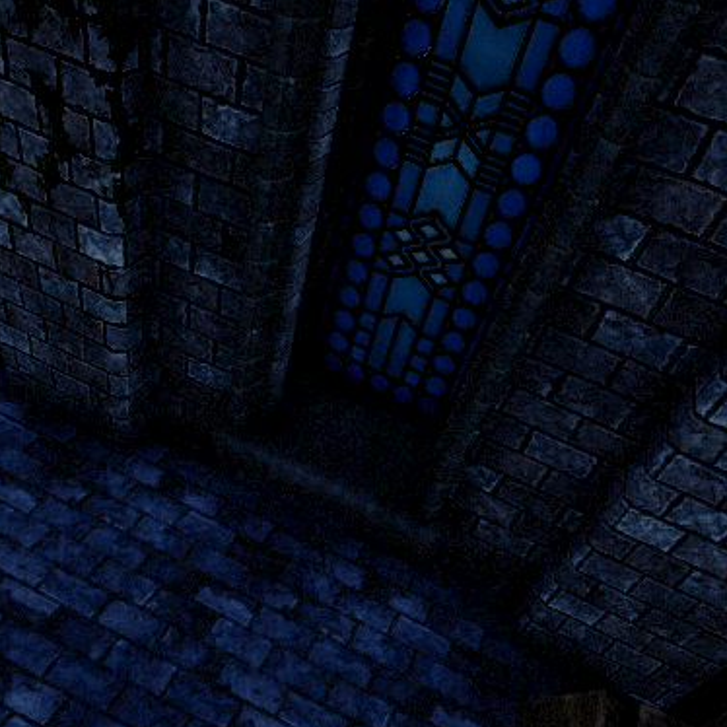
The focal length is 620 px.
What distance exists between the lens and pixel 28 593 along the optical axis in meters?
3.21

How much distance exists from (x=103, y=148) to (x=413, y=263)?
1.62m

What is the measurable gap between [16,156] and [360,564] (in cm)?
294

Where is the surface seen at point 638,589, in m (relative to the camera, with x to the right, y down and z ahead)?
(1.46, 1.20, 3.15)

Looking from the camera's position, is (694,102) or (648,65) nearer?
(648,65)

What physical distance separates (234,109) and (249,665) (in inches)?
110

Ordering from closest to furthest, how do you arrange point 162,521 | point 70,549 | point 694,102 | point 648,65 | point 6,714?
point 648,65 < point 694,102 < point 6,714 < point 70,549 < point 162,521

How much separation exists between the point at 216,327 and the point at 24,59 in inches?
58.8

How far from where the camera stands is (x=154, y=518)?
3.80 meters

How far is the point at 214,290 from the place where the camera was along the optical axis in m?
3.61

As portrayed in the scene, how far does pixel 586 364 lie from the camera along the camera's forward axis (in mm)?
2990

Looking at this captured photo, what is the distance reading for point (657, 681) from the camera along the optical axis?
343cm

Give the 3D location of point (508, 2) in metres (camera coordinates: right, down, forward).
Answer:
(0.60, -1.46, 2.87)

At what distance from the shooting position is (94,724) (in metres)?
2.76

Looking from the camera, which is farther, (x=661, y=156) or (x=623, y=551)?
(x=623, y=551)

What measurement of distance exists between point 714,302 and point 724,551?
1.17 m

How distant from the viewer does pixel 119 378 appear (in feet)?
12.7

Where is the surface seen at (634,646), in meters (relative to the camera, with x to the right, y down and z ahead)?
(1.55, 1.62, 3.36)

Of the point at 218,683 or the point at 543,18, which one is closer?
the point at 543,18

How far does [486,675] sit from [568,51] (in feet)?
10.5

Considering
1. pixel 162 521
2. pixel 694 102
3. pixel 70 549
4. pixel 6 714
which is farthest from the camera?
pixel 162 521

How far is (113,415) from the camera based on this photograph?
13.4 feet

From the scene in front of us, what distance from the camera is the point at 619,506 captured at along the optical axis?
2988 mm
